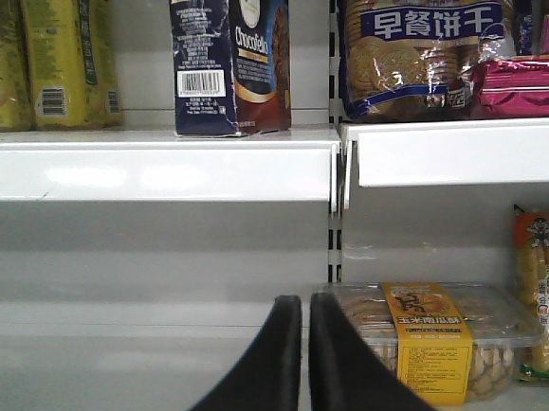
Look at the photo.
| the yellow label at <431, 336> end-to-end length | 5.9 inches |
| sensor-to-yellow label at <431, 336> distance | 18.3 inches |
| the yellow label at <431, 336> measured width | 2.9 inches |
